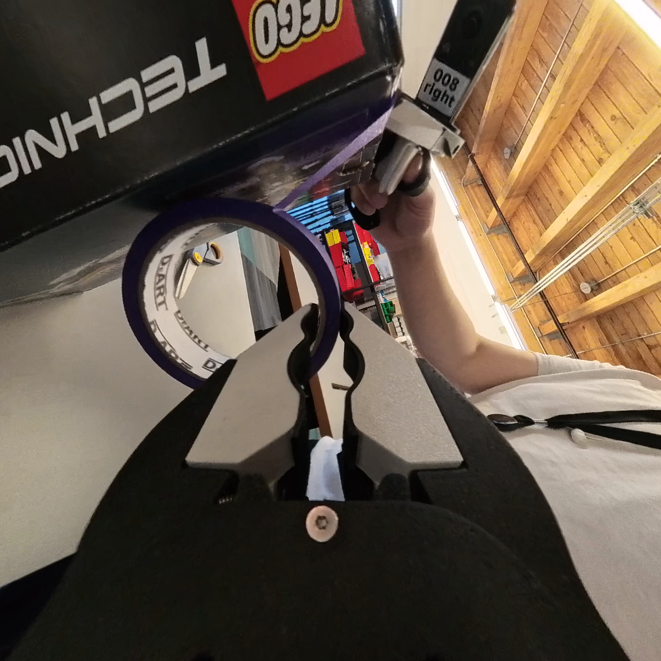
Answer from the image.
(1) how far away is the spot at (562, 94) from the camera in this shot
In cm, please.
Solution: 249.3 cm
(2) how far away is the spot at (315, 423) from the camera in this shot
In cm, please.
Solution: 88.3 cm
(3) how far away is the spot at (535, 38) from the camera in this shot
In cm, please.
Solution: 292.0 cm
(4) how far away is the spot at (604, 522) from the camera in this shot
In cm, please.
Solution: 23.7 cm
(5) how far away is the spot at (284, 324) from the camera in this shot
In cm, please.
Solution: 11.4 cm
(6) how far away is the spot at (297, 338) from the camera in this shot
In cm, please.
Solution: 10.5 cm
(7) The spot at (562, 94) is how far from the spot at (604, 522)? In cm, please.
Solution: 370.7 cm
